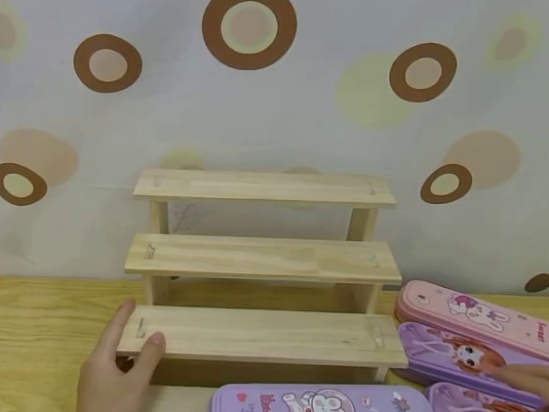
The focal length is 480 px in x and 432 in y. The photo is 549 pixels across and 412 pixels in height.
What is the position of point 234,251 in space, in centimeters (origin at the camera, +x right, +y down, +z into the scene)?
(-4.6, 5.6, 54.7)

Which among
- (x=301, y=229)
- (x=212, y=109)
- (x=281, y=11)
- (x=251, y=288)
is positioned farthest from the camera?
(x=251, y=288)

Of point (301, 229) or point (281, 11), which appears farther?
point (301, 229)

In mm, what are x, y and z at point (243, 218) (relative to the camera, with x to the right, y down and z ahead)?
(-42, 18, 657)

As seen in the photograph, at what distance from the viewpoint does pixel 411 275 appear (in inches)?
31.46

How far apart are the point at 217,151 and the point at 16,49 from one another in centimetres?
26.2

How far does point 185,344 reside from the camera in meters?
0.506

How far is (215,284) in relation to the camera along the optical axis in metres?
0.754

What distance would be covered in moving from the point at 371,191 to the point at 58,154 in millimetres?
385

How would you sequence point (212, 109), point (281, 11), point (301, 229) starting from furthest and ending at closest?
point (301, 229) → point (212, 109) → point (281, 11)

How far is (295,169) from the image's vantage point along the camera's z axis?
631mm

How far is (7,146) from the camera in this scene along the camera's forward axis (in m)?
0.563

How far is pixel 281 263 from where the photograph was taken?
21.06 inches

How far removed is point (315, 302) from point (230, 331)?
223 millimetres

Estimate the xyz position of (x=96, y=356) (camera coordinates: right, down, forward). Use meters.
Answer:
(-0.177, 0.165, 0.478)

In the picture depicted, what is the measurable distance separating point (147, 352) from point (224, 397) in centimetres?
8.8

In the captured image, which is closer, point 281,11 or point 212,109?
point 281,11

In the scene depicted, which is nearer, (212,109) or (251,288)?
(212,109)

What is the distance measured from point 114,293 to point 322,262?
1.138 feet

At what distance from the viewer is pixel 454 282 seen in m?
0.809

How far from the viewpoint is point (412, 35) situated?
0.535m

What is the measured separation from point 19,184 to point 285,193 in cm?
34.3

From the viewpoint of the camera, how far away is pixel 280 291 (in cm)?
74.6
